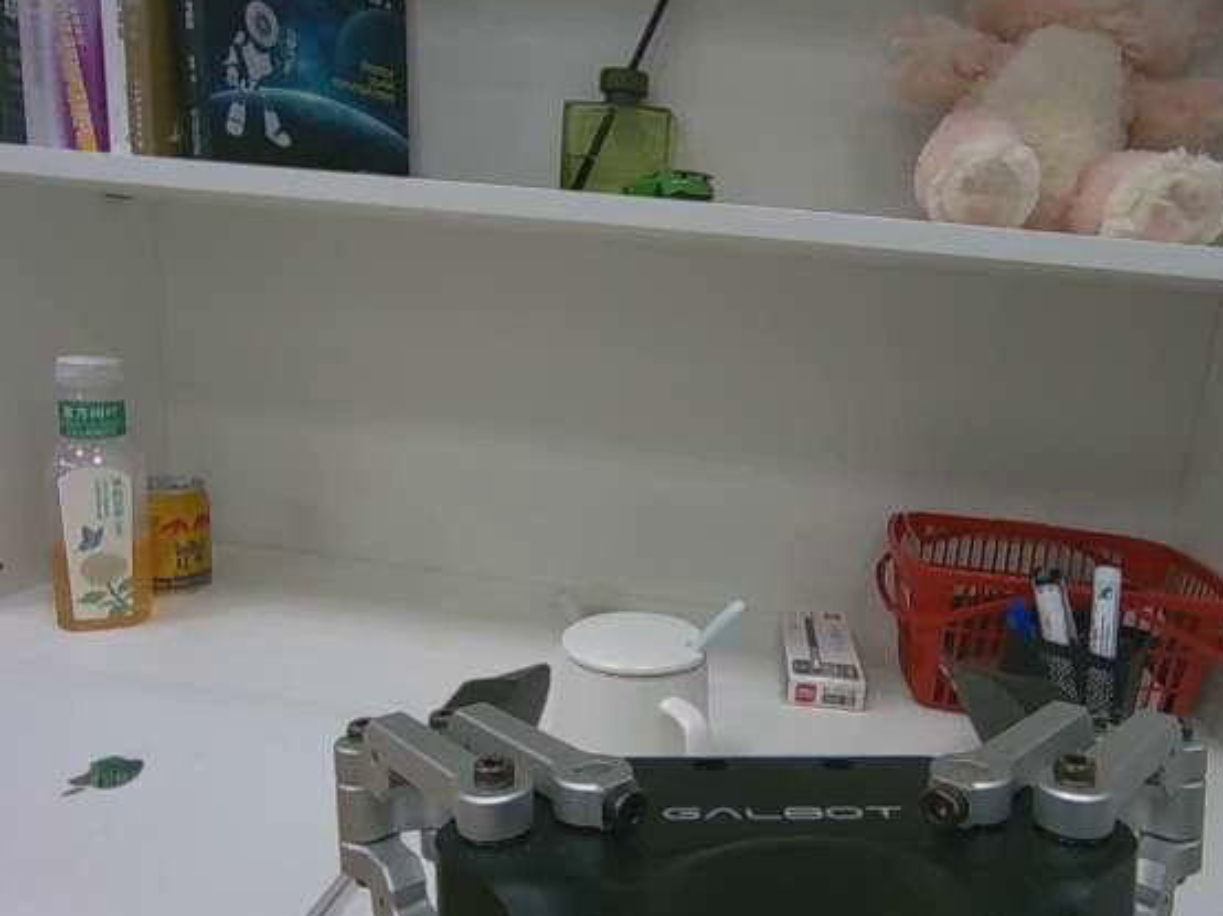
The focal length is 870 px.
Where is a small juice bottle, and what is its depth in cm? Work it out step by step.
Position in the image: (100, 482)
Edge pixels: (98, 358), (103, 627)
Apparent size = sqrt((103 - 98)**2 + (627 - 358)**2) = 269 px
Physical size ~ 20.4 cm
Depth = focal length * physical size / apparent size = 870 * 20.4 / 269 = 66.0 cm
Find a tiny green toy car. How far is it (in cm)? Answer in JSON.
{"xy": [678, 184], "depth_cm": 56.3}
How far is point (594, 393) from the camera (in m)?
0.801
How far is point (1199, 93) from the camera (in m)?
0.603
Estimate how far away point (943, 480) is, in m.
0.783
